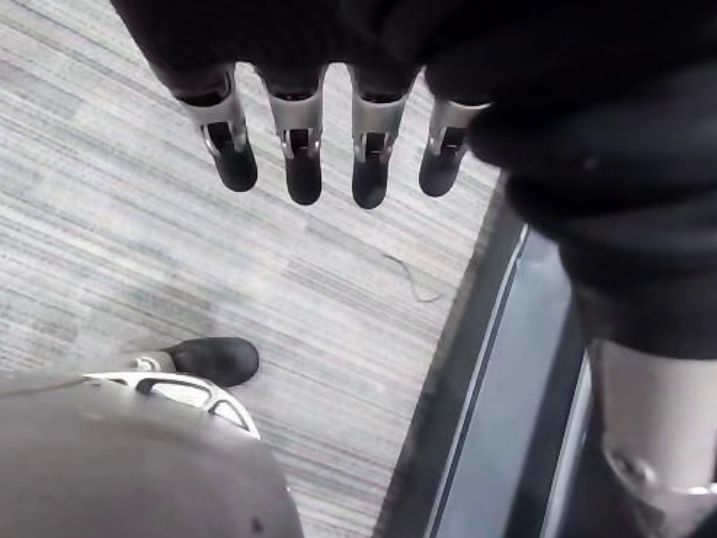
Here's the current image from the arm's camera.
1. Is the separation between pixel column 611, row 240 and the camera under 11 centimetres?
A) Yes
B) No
A
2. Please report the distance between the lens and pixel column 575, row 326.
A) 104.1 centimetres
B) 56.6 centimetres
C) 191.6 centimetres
B
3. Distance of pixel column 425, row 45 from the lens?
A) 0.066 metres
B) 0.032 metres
A
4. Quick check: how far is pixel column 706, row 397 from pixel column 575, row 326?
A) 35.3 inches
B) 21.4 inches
B
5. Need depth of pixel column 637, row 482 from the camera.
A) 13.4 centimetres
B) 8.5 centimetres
B
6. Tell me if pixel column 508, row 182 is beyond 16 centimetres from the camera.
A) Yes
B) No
B
